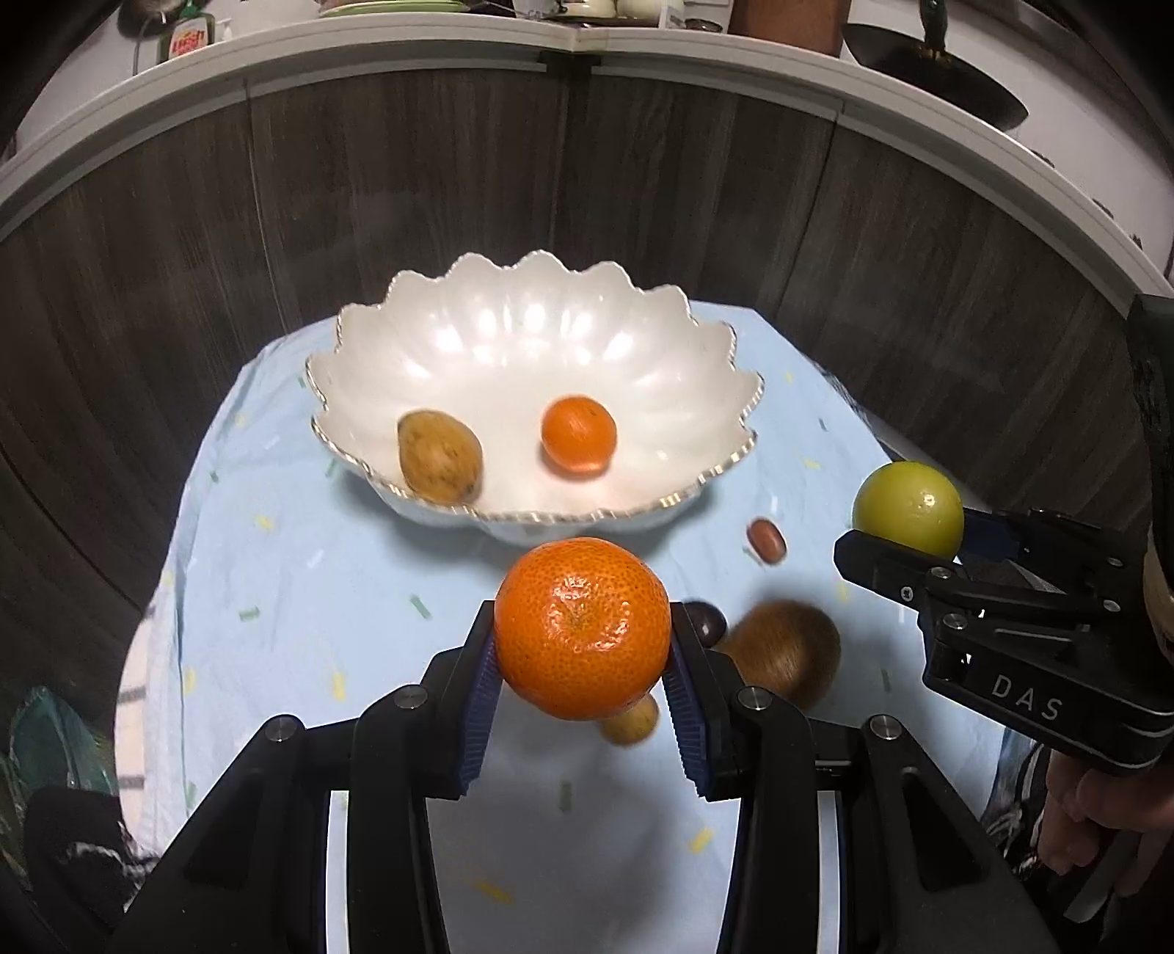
**Question:** If you start at the brownish-yellow fruit located at (442, 465) and move toward the orange located at (580, 614) in the picture, do you go down or up?
**Answer:** Down

**Question:** I need to know whether the orange located at (580, 614) is narrow enough for fingers that open to 8 centimeters. Is it?
**Answer:** Yes

**Question:** The yellow fruit located at (907, 501) doesn't move. Which way, right or left, does the orange located at (580, 614) need to travel in the image to reach it?
**Answer:** Right

**Question:** Which horizontal direction in the frame leads the yellow fruit located at (907, 501) to the scalloped white bowl located at (483, 343)?
**Answer:** Left

**Question:** Depth from the camera, the yellow fruit located at (907, 501) as reference: is the brownish-yellow fruit located at (442, 465) farther or closer?
**Answer:** Farther

**Question:** Would a robot that picked up the yellow fruit located at (907, 501) and carried it to the scalloped white bowl located at (483, 343) need to move it farther from the camera or closer to the camera?
**Answer:** Farther

